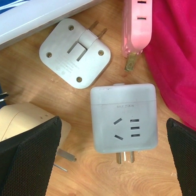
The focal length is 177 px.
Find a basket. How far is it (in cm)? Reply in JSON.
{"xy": [15, 28], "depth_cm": 9.4}
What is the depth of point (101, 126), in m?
0.146
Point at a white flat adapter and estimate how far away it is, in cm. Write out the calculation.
Position in the image: (75, 53)
Edge pixels: (54, 29), (103, 69)
Size in pixels = sqrt((103 - 54)**2 + (69 - 29)**2) = 63 px
Real size ~ 6.5 cm
Distance = focal length * real size / size in pixels = 177 * 6.5 / 63 = 18.3 cm
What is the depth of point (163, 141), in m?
0.209
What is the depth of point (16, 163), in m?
0.086
